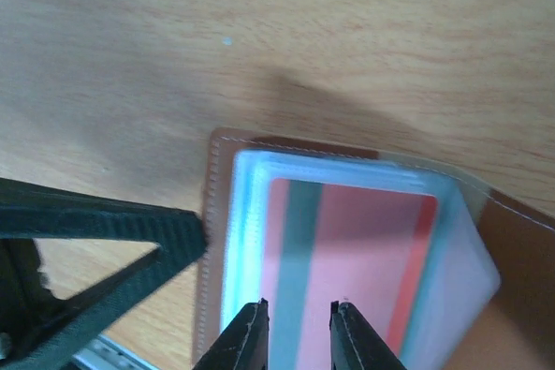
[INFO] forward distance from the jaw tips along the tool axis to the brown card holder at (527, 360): 0.7 inches
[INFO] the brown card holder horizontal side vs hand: Right
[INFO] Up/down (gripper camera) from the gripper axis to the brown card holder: Down
